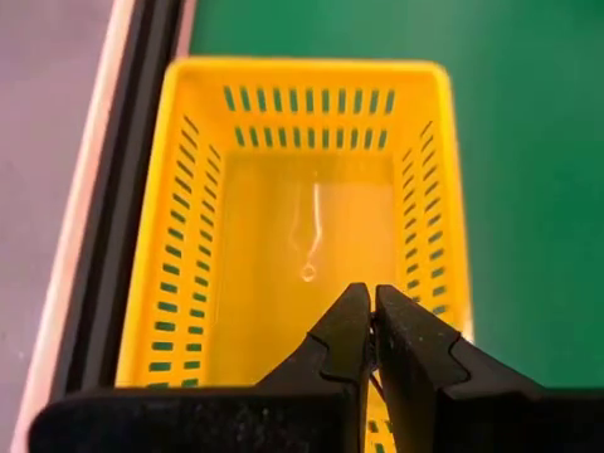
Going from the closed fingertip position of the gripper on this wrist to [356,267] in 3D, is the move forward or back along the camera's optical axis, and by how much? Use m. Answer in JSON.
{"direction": "forward", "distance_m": 0.082}

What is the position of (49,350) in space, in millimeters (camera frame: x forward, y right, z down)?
(182, -108, 53)

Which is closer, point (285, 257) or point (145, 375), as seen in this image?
point (145, 375)

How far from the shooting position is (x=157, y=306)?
0.15 m

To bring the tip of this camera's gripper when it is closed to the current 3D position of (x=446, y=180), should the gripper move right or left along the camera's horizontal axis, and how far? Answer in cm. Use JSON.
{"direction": "right", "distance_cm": 3.3}

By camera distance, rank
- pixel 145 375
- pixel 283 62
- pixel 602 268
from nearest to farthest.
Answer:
pixel 145 375, pixel 283 62, pixel 602 268

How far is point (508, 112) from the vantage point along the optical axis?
0.21 metres

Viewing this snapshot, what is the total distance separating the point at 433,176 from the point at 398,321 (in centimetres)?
8.9

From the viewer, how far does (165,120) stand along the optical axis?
0.15 meters

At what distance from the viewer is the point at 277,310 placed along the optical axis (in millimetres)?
187

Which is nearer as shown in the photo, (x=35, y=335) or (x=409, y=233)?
(x=409, y=233)

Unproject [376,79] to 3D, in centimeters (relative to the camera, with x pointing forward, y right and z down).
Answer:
(16.1, 3.0, -5.8)

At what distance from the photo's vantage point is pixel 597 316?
0.588 feet

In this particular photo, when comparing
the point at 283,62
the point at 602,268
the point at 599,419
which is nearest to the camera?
the point at 599,419

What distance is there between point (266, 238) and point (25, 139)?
14.6 centimetres

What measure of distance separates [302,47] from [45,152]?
150 mm

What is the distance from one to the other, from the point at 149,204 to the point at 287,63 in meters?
0.07

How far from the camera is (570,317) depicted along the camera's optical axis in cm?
18.0

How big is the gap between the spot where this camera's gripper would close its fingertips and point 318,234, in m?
0.09

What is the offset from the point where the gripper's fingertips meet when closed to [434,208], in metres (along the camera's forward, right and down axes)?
(0.044, 0.032, -0.027)

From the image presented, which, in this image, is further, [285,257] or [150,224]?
[285,257]

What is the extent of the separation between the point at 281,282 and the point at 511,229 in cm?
11.6

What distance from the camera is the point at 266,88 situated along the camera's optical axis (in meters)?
0.17

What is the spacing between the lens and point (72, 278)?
19.1 cm

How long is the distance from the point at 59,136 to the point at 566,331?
0.28m

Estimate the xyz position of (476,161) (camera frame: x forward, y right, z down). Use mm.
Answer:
(206, 91, -34)

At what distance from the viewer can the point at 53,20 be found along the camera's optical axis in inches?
10.16
